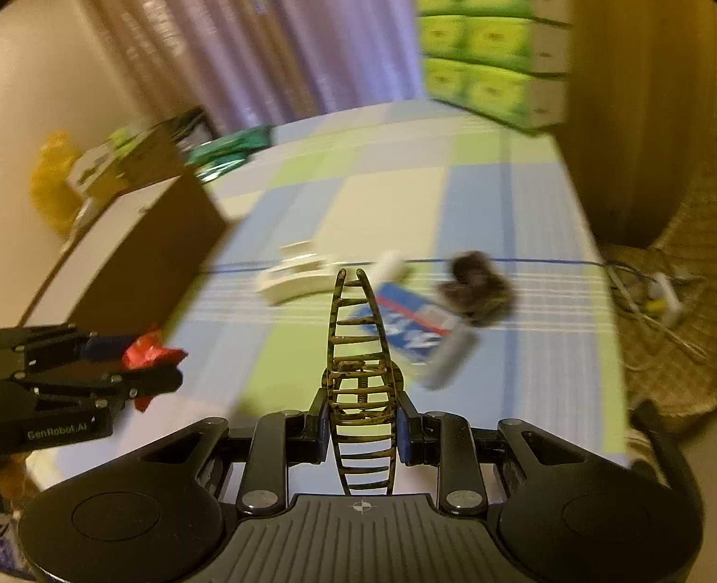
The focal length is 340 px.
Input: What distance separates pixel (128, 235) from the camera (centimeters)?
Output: Looks like 33.8 centimeters.
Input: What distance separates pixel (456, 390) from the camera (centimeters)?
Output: Looks like 24.0 centimeters.
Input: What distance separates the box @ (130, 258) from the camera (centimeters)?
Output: Looks like 34.5 centimeters.
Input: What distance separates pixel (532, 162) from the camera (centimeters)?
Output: Looks like 38.6 centimeters.
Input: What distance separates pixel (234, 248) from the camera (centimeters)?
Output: Looks like 45.7 centimeters.
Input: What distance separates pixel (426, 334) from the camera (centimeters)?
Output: Looks like 24.5 centimeters.
